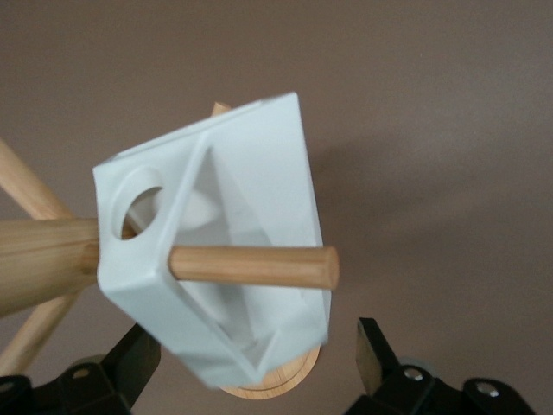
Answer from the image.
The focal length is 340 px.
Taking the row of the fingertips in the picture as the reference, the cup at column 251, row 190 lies above it.
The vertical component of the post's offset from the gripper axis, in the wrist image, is 0.056 metres up.
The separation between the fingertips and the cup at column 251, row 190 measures 0.088 metres.
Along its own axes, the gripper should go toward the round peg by 0.008 metres to the right and 0.058 metres up.
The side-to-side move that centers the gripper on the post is 0.051 metres to the left.
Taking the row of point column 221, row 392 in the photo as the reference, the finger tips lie above it.
